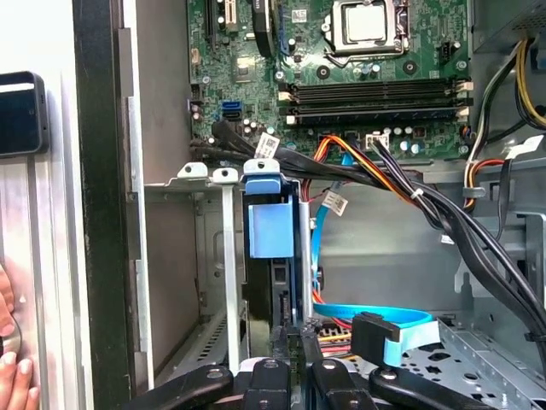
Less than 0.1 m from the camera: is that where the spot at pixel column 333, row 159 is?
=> no
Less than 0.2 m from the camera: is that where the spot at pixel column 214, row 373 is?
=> yes
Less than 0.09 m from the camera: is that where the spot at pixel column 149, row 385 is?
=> no
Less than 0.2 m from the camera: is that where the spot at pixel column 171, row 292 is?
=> no
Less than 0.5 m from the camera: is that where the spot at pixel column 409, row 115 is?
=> yes
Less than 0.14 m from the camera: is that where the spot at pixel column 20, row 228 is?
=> no
